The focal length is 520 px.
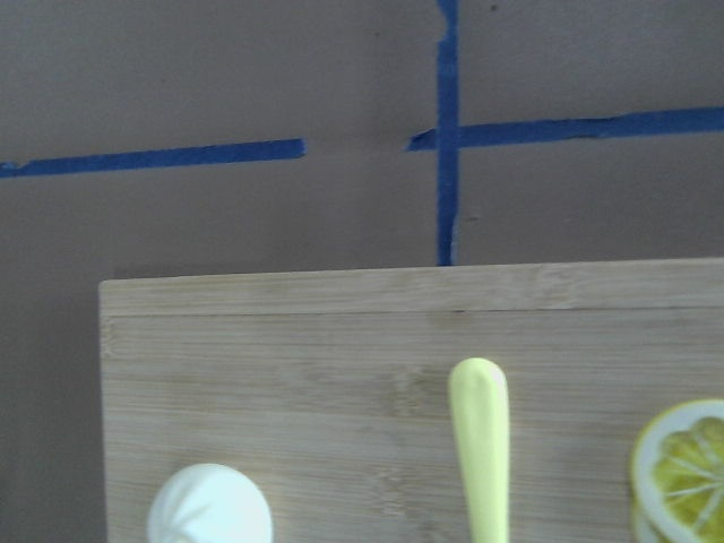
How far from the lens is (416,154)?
24.1 cm

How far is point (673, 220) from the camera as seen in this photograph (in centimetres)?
20.8

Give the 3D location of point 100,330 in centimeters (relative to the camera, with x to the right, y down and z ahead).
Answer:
(-15.0, 3.5, 29.8)

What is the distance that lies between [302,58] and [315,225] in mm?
84

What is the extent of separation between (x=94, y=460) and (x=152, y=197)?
155mm

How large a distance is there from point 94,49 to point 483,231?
0.246 meters

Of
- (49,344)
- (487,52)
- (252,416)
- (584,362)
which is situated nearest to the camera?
(584,362)

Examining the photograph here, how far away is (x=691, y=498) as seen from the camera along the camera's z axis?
0.184m

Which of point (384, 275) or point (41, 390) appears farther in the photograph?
point (41, 390)

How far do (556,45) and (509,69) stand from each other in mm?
21

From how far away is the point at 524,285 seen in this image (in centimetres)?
21.3

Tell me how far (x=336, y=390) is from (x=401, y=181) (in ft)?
0.335

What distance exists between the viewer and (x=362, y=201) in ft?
0.818

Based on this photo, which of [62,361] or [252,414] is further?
[62,361]

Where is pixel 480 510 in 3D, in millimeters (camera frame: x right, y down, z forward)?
(48, 98, 213)

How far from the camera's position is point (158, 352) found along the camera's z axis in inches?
10.90

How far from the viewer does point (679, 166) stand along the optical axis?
207 millimetres

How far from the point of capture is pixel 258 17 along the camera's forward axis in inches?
10.54

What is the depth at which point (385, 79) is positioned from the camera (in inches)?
9.70

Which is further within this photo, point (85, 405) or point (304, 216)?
point (85, 405)

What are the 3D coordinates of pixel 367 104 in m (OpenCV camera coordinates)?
(0.002, -0.079, 0.249)

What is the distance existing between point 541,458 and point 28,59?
1.178 feet

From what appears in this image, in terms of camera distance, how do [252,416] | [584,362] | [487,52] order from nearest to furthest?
[584,362]
[487,52]
[252,416]
